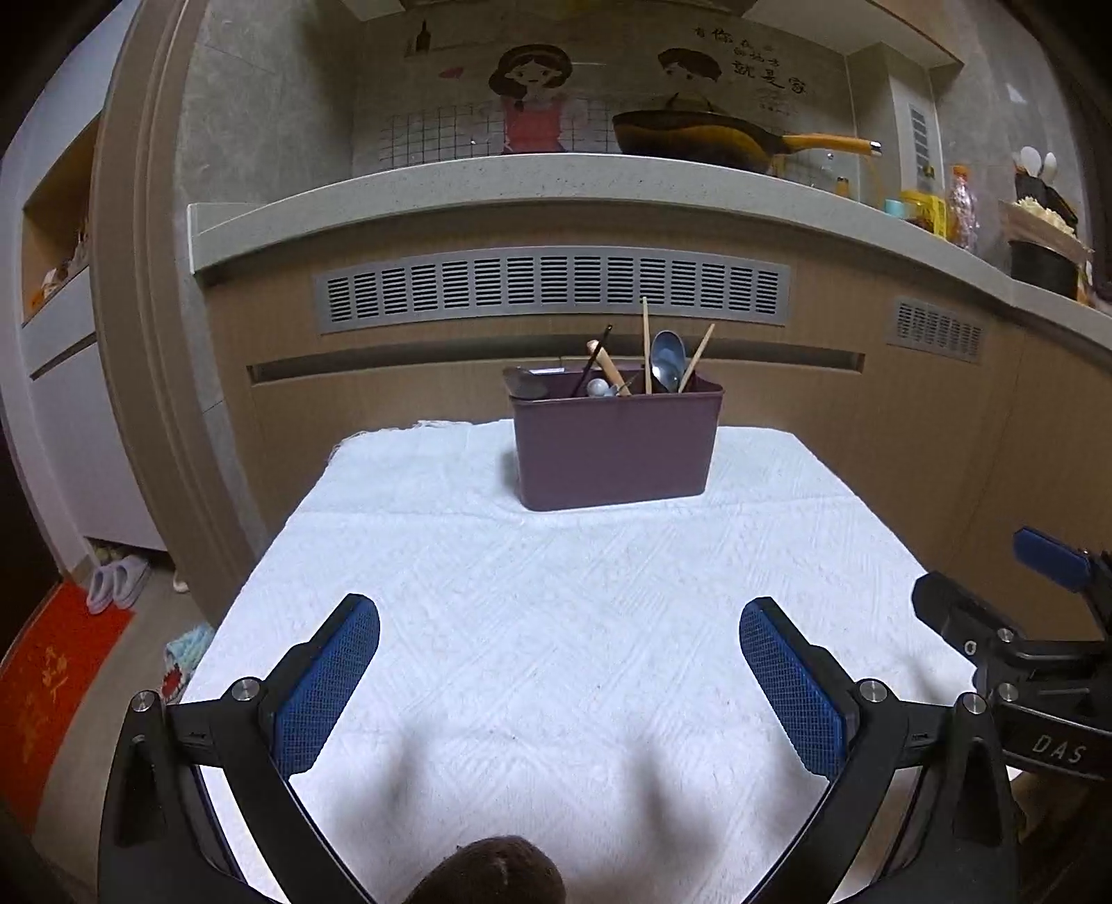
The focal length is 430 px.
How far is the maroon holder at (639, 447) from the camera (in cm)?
37.2
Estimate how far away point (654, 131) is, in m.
0.52
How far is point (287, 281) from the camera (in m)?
0.43
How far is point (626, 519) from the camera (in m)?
0.36
